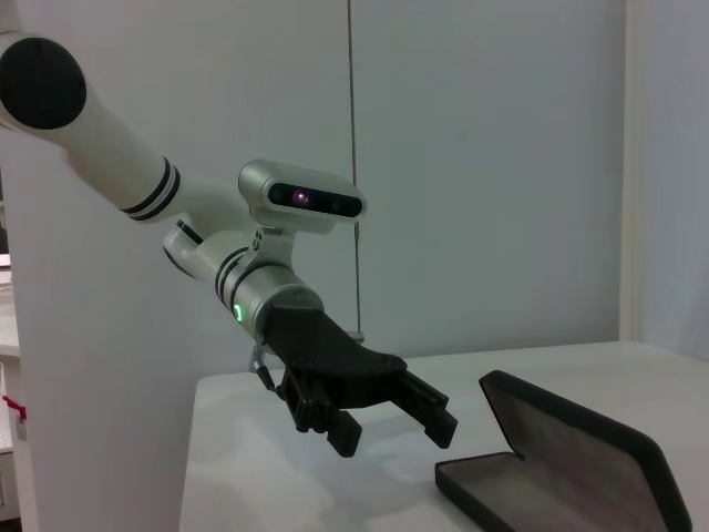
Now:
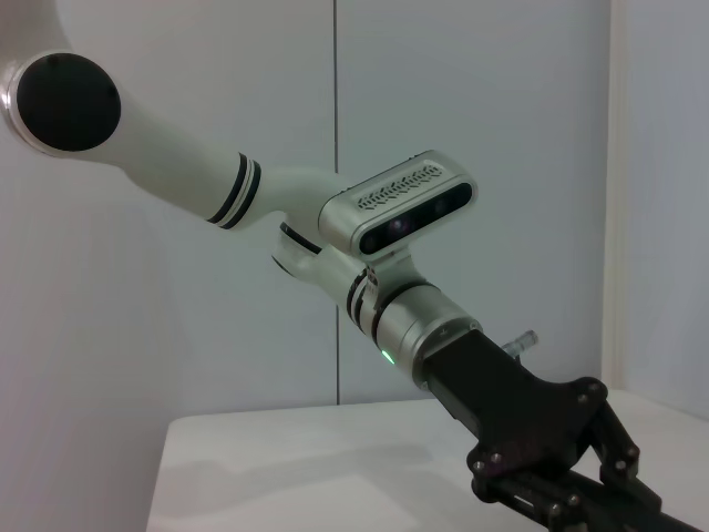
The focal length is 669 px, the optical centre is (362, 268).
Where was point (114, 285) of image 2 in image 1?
[138, 247]
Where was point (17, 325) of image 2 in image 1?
[45, 288]
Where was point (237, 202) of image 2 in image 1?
moved
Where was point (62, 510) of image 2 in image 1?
[96, 466]
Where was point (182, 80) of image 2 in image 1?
[197, 40]
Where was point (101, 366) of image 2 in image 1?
[128, 327]
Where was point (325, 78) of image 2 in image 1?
[339, 34]
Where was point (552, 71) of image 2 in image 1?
[569, 21]
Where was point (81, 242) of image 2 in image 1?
[104, 205]
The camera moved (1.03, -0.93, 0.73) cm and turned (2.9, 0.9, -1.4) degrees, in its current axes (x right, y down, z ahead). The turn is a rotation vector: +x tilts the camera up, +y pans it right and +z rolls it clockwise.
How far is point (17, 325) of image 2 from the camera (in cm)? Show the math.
In image 1: (45, 288)
Lens distortion: small
Without the rotation = (45, 288) rotated by (-2.9, -0.9, 1.4) degrees = (30, 314)
Parallax in x = 30 − 17 = 13 px
Pixels from centre = 30 − 362 = -332 px
Depth = (focal length × move right − pixels from centre × move ahead) / parallax = (669 × 1.03 − (-332) × 0.73) / 13 = (689.07 − (-242.36)) / 13 = 931.43 / 13 = 71.6 cm
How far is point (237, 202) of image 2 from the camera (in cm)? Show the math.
In image 1: it moved, so can't triangulate
Depth by eye ≈ 47.1 cm
